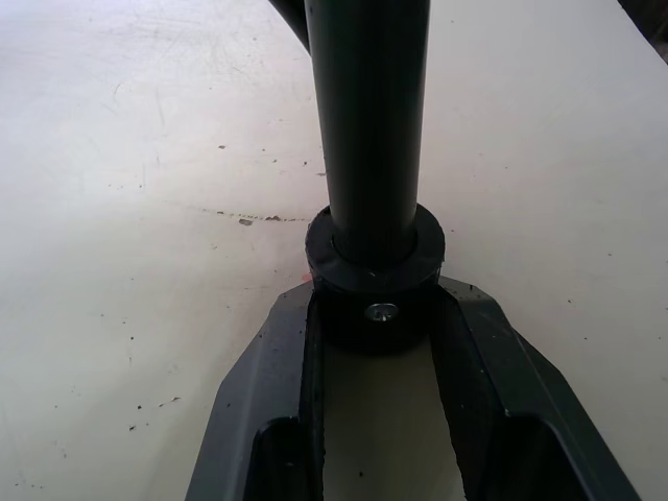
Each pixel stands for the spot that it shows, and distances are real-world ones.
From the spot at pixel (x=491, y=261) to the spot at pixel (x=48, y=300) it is 12 cm.
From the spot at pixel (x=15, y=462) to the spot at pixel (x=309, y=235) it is 8 cm.
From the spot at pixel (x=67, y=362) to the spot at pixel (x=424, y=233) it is 9 cm.
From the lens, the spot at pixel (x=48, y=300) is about 11 cm away.
